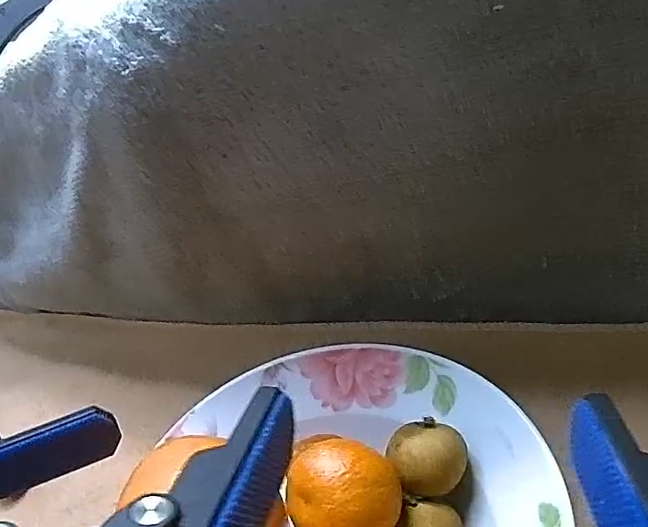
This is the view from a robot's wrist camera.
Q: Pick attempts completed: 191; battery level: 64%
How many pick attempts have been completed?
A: 191 pick attempts have been completed.
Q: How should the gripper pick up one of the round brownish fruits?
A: Close the fingers gently around its sides and lift it slowly so that it isn't bruised or dropped.
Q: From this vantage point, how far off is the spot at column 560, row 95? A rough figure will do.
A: 6 inches.
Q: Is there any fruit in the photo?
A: Yes, there is fruit in the photo.
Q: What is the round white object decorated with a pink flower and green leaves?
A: It is a plate.
